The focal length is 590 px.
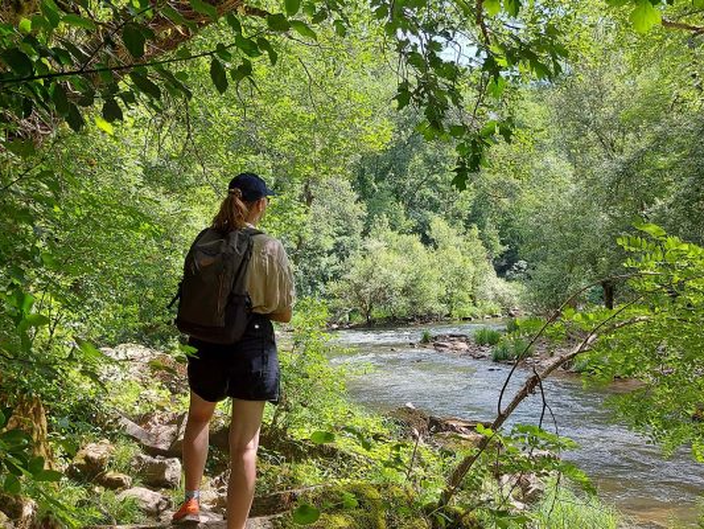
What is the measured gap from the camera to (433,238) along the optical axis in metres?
39.6

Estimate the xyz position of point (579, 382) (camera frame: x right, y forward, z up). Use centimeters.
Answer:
(566, 1467, -295)

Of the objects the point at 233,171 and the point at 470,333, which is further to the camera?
the point at 470,333

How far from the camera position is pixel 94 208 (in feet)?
11.2

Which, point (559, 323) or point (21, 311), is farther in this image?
point (559, 323)

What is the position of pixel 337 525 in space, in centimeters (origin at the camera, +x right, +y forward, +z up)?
(-7, 269, -120)

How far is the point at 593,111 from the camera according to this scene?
22.5m

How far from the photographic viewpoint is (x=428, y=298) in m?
31.6

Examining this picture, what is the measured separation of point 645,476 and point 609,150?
16889 millimetres

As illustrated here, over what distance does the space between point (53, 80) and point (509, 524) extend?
2196mm

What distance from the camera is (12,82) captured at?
1081 mm

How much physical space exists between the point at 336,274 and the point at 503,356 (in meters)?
18.1

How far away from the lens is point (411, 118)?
131 ft

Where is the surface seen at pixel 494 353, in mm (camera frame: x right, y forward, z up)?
(4411, 18182, -2759)

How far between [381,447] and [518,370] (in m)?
12.4

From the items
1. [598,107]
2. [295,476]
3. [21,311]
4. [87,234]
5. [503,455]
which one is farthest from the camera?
[598,107]

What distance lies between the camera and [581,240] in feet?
61.9

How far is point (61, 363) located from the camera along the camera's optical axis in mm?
1553

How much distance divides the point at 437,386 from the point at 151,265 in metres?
9.33

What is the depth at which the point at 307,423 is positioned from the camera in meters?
5.59

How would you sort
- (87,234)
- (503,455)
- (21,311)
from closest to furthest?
(21,311)
(503,455)
(87,234)

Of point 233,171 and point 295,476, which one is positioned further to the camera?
point 233,171

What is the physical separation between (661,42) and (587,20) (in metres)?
3.56
